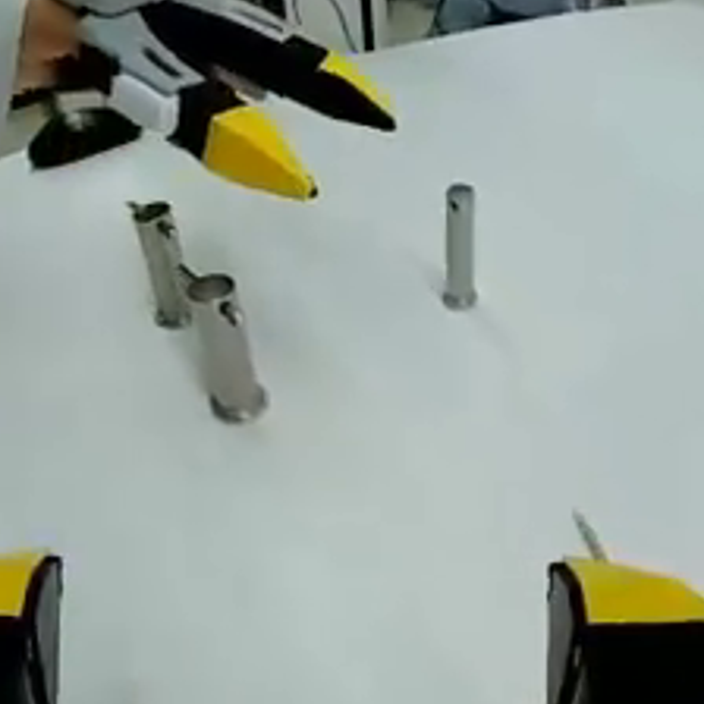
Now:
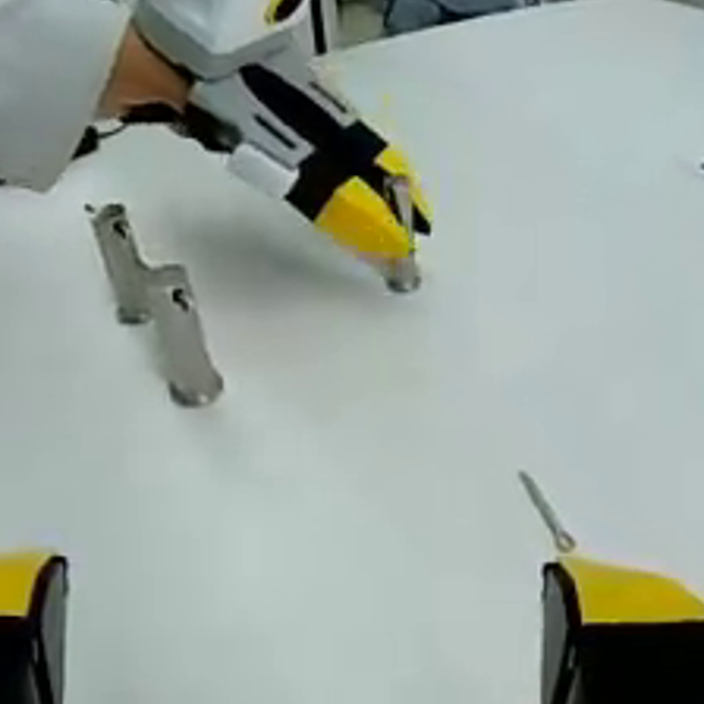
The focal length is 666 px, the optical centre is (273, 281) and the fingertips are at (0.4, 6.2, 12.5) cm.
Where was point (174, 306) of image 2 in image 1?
[221, 318]
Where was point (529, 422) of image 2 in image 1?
[569, 441]
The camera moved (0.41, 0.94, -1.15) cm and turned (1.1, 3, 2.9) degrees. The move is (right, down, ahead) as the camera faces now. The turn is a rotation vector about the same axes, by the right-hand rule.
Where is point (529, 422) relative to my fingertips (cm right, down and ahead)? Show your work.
In image 1: (569, 441)
Lens distortion: too large to triangulate
Depth ≈ 25.9 cm
Right of the camera ≈ 10.7 cm
Down from the camera ≈ 5.9 cm
From the fingertips = (right, down, depth) - fingertips = (10.7, 5.9, 25.9) - (0.4, 6.2, 12.5) = (10.3, -0.3, 13.4) cm
Between the fingers? no
